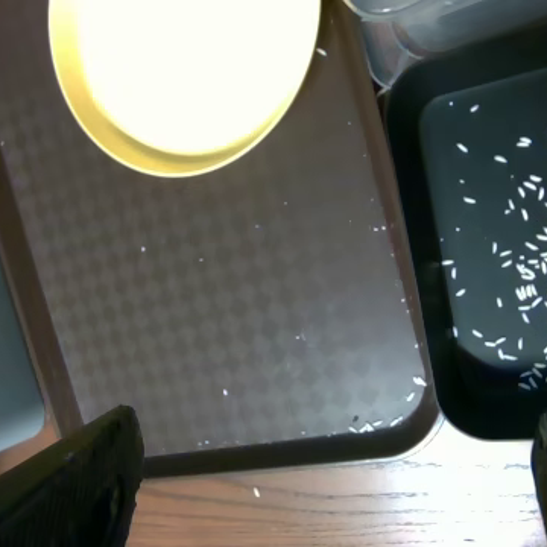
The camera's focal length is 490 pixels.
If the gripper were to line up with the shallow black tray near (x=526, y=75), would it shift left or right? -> right
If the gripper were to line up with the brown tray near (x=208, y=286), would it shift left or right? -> left
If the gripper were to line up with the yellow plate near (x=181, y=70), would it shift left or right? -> left
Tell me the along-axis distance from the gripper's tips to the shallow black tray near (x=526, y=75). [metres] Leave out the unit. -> 0.195
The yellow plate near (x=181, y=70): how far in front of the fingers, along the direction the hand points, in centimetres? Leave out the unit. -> 26.0
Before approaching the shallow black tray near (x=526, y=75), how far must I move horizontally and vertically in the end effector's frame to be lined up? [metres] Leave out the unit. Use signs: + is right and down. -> [0.097, -0.058]
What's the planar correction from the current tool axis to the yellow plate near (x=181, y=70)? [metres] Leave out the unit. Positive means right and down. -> [-0.096, -0.058]
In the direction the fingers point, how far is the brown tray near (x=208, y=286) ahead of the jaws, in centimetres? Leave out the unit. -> 22.0
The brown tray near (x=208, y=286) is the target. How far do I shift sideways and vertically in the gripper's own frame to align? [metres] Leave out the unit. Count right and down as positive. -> [-0.082, 0.074]
